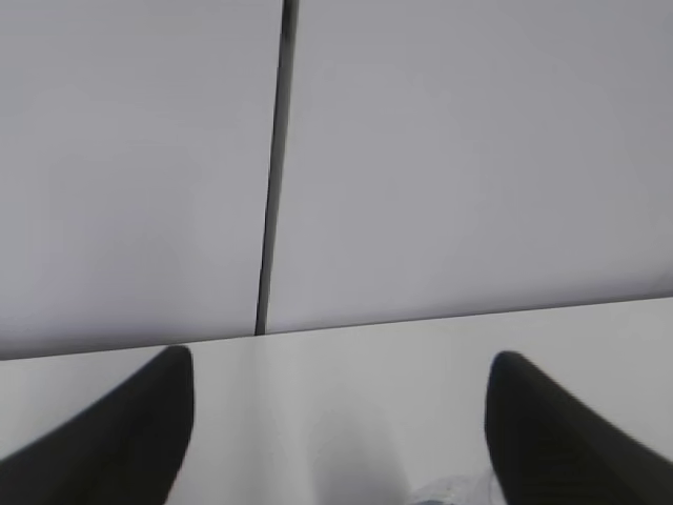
(1) From where the camera sits, does pixel (x=63, y=370) lie nearer than pixel (x=56, y=234)?
Solution: no
(2) How far into the scene is pixel (x=396, y=94), counting from the camera (inches)? Leave out the unit.
Solution: 11.4
(3) How far into the scene is pixel (x=534, y=123), counting from the camera (inches)? Leave out the unit.
Solution: 13.1
(4) Depth of pixel (x=433, y=261) from the viewer (inches)? Leave out the unit.
Solution: 16.5
(5) what is distance of pixel (x=219, y=281) to the camera
Answer in inches. Leave out the unit.
Solution: 14.8
(6) Tell me the distance between pixel (x=56, y=234) and pixel (x=396, y=94). Answer in inches. Leave out the unit.
Solution: 8.6
(7) If I'm looking through this camera, how far away is pixel (x=180, y=69) (inches)? Leave out the unit.
Solution: 9.9
